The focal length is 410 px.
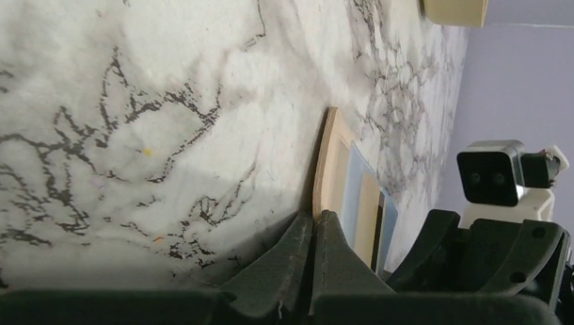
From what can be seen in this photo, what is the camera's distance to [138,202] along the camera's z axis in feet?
0.26

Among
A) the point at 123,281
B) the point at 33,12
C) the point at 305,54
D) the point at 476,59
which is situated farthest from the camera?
the point at 476,59

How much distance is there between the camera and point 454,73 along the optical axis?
25.30 inches

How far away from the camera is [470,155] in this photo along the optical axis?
26.5cm

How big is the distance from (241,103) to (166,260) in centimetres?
4.1

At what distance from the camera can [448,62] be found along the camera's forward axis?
1.693ft

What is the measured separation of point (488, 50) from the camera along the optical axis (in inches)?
31.86

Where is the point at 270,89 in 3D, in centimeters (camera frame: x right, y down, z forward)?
(-0.4, -2.0, 11.6)

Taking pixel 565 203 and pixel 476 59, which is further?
pixel 476 59

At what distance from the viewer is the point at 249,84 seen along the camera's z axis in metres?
0.11

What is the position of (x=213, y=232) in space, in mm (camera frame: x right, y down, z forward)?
(-18, 17, 102)

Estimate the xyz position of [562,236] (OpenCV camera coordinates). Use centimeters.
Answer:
(15.3, 4.1, 20.9)

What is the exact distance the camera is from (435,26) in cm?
36.5

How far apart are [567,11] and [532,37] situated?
0.08 meters

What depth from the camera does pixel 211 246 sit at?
10.3 cm

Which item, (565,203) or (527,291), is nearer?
(527,291)

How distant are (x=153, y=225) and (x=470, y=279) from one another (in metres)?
0.21

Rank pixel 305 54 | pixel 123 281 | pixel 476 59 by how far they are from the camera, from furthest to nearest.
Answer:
pixel 476 59, pixel 305 54, pixel 123 281

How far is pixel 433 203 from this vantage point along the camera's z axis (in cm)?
65.3

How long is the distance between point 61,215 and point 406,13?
0.792 feet

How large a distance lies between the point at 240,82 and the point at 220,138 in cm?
1.5

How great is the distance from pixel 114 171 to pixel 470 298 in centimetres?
6.1

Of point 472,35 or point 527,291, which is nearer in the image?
point 527,291
